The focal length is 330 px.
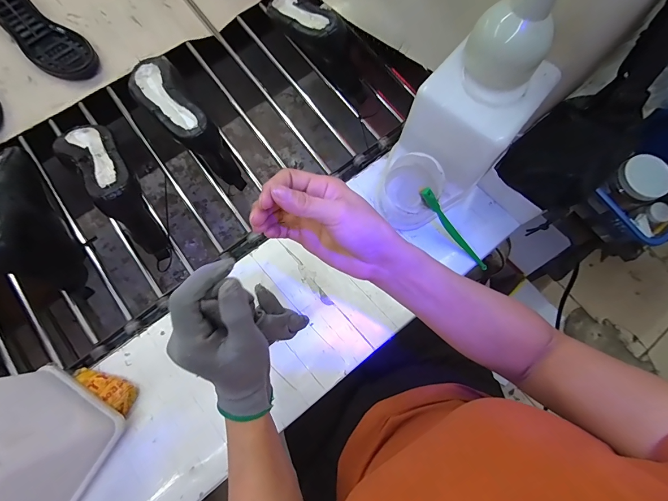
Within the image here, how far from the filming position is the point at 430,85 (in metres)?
0.412

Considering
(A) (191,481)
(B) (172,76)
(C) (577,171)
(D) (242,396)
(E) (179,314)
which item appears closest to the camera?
(E) (179,314)

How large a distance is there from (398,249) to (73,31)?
2.603 feet

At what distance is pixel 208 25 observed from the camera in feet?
2.194

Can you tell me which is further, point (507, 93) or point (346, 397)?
point (346, 397)

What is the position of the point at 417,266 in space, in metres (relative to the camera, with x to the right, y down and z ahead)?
(0.073, 0.013, 0.285)

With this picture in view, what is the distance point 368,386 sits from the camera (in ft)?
1.743

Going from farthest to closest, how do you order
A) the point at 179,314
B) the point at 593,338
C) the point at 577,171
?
the point at 593,338, the point at 577,171, the point at 179,314

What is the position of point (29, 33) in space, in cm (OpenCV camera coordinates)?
(-57.8, -41.2, 62.6)

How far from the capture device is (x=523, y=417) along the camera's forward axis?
0.260 meters

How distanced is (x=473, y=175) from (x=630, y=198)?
1.476 ft

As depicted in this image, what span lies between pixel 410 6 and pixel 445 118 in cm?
22.2

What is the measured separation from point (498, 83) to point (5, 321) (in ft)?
2.592

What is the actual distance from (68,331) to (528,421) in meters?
0.625

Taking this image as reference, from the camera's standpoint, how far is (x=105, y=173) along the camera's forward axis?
1.557ft

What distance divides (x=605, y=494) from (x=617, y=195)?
0.683 m

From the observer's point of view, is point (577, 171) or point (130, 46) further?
point (130, 46)

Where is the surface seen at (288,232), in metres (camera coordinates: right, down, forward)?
(-0.044, -0.017, 0.316)

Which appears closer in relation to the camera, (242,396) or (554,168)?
(242,396)

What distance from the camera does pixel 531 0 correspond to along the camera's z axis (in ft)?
1.117

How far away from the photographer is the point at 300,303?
19.43 inches

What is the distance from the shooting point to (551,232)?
3.165 ft

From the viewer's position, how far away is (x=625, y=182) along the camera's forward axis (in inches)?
25.70
